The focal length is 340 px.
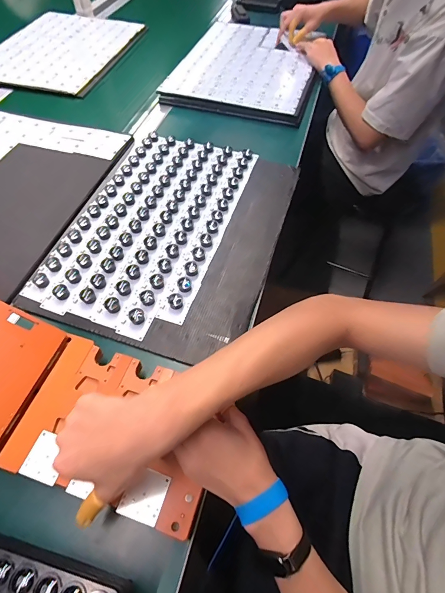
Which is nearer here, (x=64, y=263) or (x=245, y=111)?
(x=64, y=263)

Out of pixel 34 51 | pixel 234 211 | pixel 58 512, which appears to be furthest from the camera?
pixel 34 51

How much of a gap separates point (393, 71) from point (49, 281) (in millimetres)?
842

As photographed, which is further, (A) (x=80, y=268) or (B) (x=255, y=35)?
(B) (x=255, y=35)

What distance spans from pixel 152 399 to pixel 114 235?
38.2cm

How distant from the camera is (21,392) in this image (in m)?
0.41

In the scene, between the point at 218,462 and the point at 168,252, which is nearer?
the point at 218,462

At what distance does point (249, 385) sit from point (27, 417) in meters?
0.28

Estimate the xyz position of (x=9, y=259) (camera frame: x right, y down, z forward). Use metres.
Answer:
(-0.358, -0.063, 0.568)

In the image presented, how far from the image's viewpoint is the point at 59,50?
3.322 feet

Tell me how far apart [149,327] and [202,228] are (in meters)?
0.21

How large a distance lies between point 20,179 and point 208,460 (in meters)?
0.63

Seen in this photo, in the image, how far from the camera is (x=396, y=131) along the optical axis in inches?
32.90

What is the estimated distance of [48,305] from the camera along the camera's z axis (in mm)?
527

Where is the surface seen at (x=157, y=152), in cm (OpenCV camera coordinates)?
(-14.0, -30.8, 72.6)

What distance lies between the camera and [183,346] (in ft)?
1.62

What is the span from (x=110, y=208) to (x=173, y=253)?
0.18m

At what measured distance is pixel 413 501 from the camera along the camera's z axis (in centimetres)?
45.1

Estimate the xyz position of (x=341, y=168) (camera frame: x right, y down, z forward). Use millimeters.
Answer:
(352, -378, 1001)

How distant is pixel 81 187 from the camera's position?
2.243ft

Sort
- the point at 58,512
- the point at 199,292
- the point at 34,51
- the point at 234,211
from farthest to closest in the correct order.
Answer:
the point at 34,51 → the point at 234,211 → the point at 199,292 → the point at 58,512

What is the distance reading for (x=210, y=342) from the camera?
49.5 cm

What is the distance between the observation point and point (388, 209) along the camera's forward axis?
1.50m
